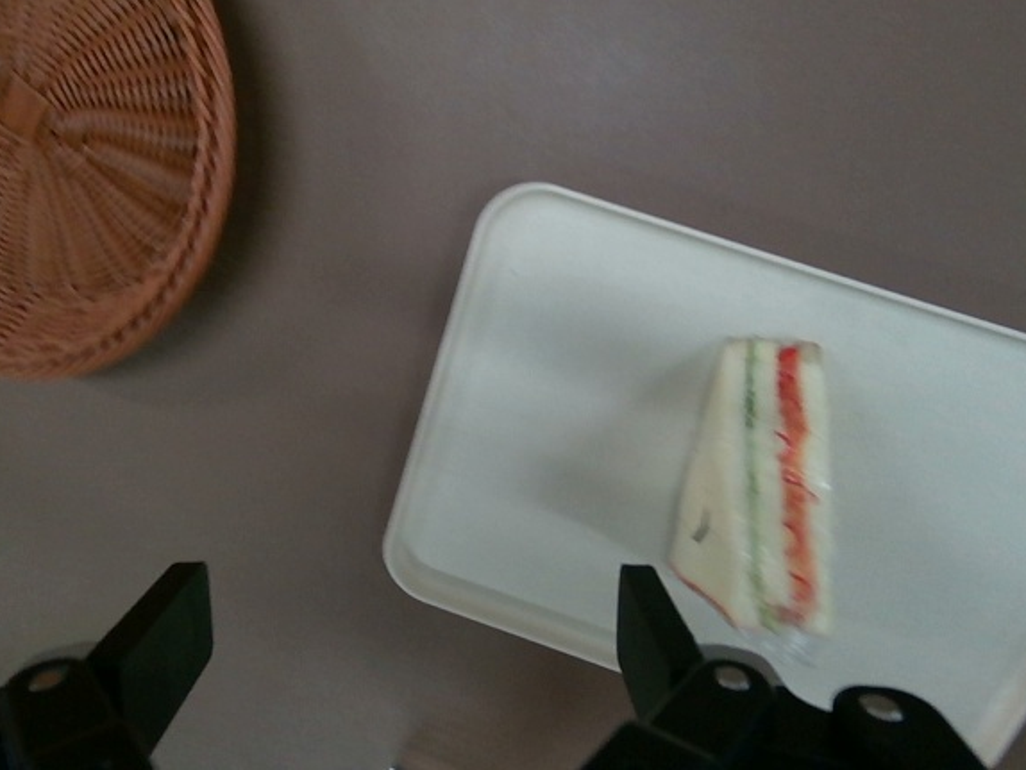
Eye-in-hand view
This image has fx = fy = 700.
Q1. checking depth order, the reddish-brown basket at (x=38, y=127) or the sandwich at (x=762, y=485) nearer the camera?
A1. Closer: the sandwich

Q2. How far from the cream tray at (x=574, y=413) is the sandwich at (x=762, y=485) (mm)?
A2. Straight line: 109 mm.

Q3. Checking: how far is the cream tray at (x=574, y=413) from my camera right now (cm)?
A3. Maybe 39.5 cm.

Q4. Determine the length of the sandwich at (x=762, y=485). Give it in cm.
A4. 14.4 cm end to end.

